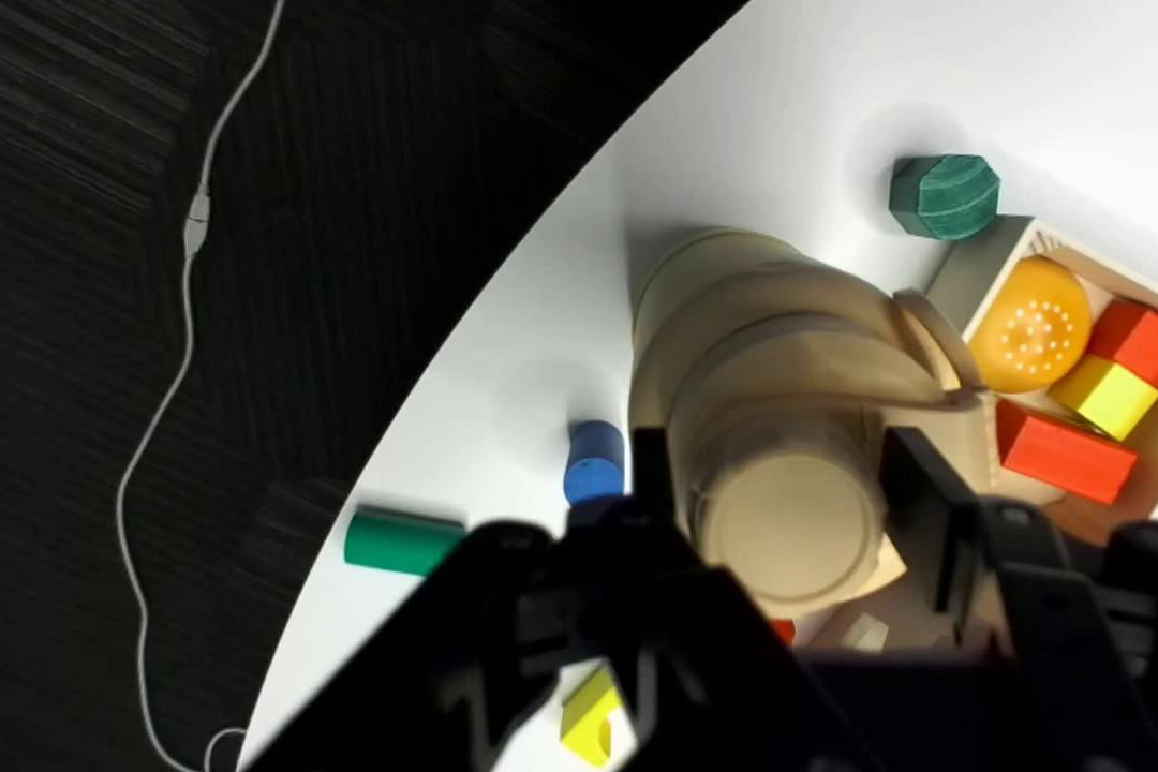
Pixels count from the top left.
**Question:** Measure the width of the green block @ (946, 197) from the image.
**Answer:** ~50 mm

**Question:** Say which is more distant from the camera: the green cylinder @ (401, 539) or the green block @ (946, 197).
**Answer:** the green cylinder

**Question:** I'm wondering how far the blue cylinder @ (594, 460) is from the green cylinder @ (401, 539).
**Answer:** ~125 mm

